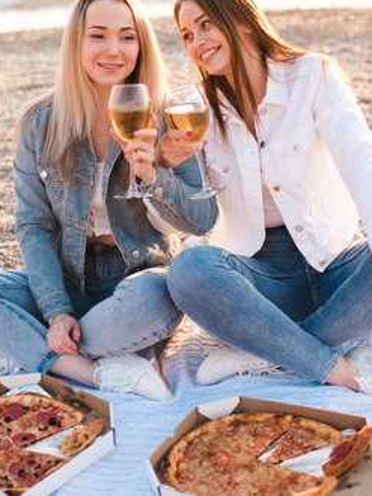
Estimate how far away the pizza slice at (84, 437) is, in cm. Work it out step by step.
Opposite edges: (60, 452), (103, 421)
True span ≈ 18.6 cm
Span in pixels = √((103 − 60)² + (452 − 421)²) = 53 px
Focal length ≈ 820 px
Distance from the camera = focal length × true span / span in pixels = 820 × 18.6 / 53 = 287.8 cm
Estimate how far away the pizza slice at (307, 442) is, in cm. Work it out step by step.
Opposite edges: (260, 458), (341, 432)
True span ≈ 28.2 cm
Span in pixels = √((341 − 260)² + (458 − 432)²) = 85 px
Distance from the camera = focal length × true span / span in pixels = 820 × 28.2 / 85 = 272.0 cm
